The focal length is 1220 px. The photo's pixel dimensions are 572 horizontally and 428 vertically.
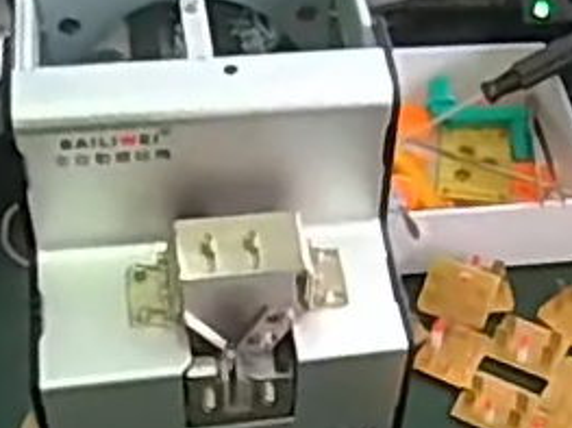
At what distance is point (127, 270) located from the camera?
427 mm

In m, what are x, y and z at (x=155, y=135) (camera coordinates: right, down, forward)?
(-0.041, -0.025, 0.398)

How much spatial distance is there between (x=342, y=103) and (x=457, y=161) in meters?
0.186

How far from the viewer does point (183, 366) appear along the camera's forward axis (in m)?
0.405

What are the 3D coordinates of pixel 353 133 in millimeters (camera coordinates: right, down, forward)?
(23, -27, 411)

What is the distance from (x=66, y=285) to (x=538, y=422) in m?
0.190

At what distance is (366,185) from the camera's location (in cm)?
42.8

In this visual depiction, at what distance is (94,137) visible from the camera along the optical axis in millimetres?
396

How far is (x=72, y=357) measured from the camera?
1.339ft

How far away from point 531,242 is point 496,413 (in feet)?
0.279

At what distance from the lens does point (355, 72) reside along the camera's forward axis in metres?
0.403

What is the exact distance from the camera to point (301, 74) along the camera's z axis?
1.320 feet

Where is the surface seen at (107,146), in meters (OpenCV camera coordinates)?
(-0.056, -0.022, 0.398)

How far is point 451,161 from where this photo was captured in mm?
574

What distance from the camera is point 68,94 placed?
0.394 metres
